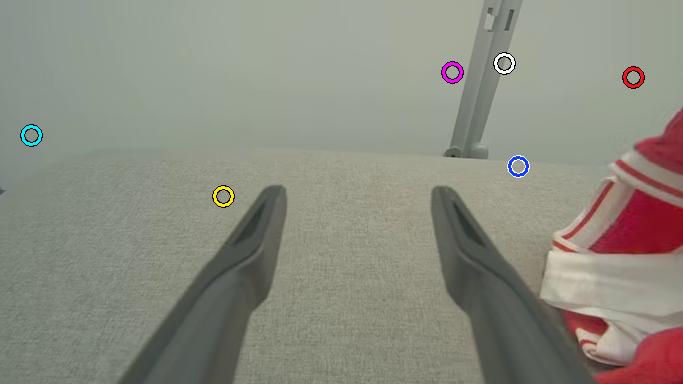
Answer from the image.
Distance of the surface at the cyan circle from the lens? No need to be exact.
710 mm
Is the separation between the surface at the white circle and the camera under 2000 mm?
yes
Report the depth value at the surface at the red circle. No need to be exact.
664 mm
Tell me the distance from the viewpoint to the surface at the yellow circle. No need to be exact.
323 mm
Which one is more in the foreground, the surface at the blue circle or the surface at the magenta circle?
the surface at the blue circle
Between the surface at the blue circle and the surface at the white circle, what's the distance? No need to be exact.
322 mm
